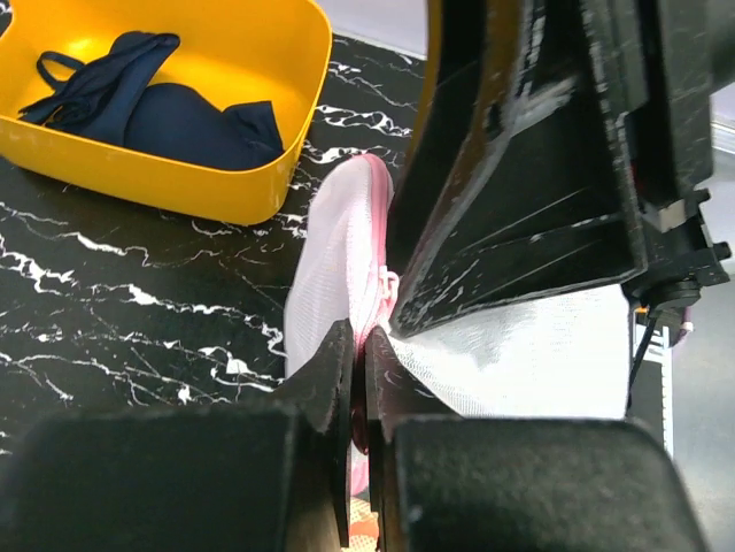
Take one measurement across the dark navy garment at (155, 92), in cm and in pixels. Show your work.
True span ≈ 24.7 cm
Endpoints: (38, 63), (276, 123)
Span in the image = √((276 − 38)² + (123 − 63)²) = 245 px
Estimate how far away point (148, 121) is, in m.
0.40
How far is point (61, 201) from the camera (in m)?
0.43
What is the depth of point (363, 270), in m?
0.14
